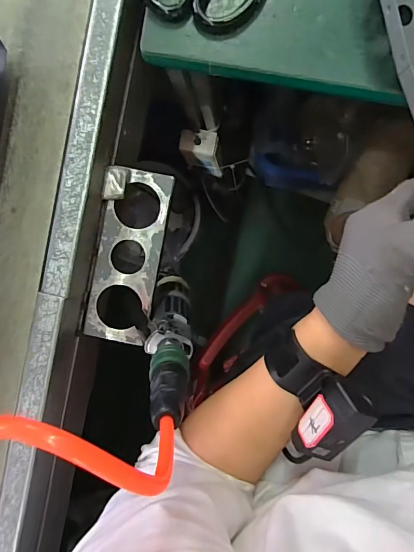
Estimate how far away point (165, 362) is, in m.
0.319
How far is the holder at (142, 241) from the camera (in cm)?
34.2
